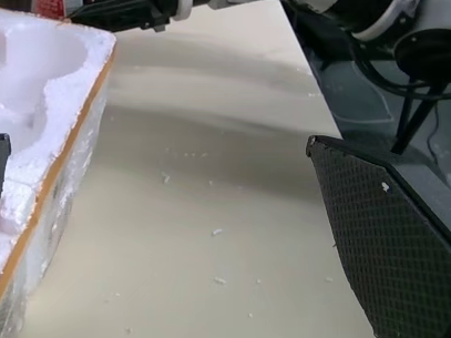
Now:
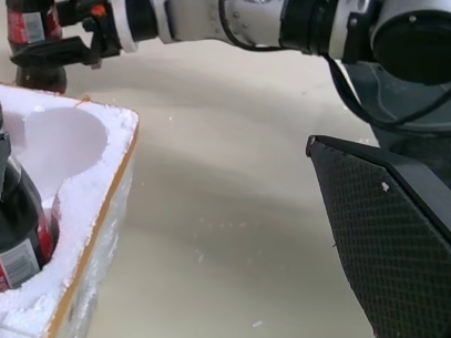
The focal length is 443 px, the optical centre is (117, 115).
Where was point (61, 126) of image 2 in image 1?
[42, 44]
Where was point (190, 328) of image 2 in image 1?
[157, 233]
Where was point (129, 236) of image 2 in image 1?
[99, 159]
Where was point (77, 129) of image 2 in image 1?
[57, 46]
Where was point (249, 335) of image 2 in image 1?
[212, 239]
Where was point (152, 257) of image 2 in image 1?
[122, 177]
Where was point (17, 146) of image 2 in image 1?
out of view
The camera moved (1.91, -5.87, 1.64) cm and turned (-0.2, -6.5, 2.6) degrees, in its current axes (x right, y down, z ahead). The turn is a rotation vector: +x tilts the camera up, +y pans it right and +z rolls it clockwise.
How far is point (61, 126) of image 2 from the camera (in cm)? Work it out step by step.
Match in image 1: (42, 44)
Lens distortion: small
With the camera's turn undone = (42, 44) rotated by (0.2, 6.5, -2.6) degrees = (90, 46)
Disparity in y = 46 - 126 = -80 px
Pixels from centre = 46 - 115 = -69 px
Depth = (focal length · move down - pixels from centre · move ahead) / disparity = (443 · (-5.87) - (-69) · 1.64) / (-80) = (-2600.41 - (-113.16)) / (-80) = -2487.25 / (-80) = 31.1 cm
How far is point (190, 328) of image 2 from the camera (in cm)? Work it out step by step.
Match in image 1: (157, 233)
Lens distortion: small
With the camera's turn undone = (157, 233) rotated by (0.2, 6.5, -2.6) degrees = (214, 230)
Disparity in y = 230 - 328 = -98 px
Pixels from centre = 230 - 115 = 115 px
Depth = (focal length · move down - pixels from centre · move ahead) / disparity = (443 · (-5.87) - 115 · 1.64) / (-98) = (-2600.41 - 188.6) / (-98) = -2789.01 / (-98) = 28.5 cm
